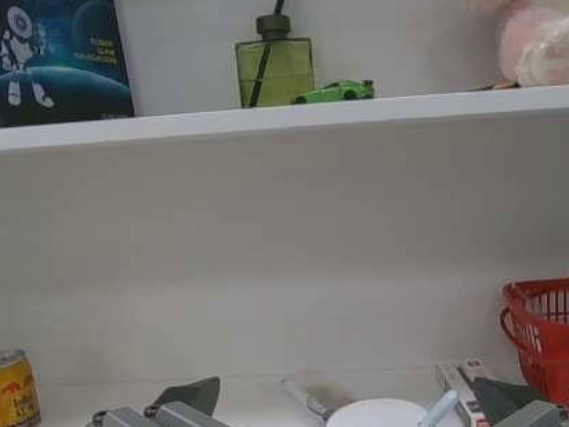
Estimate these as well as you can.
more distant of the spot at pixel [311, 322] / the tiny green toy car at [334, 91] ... spot at pixel [311, 322]
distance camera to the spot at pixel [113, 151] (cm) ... 73.0
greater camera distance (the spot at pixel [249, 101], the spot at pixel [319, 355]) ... spot at pixel [319, 355]
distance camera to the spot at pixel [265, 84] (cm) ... 66.5
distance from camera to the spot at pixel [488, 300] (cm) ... 70.4
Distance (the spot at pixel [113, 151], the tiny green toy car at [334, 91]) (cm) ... 34.2
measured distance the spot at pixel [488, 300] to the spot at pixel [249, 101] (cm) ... 40.0
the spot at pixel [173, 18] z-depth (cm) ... 70.0
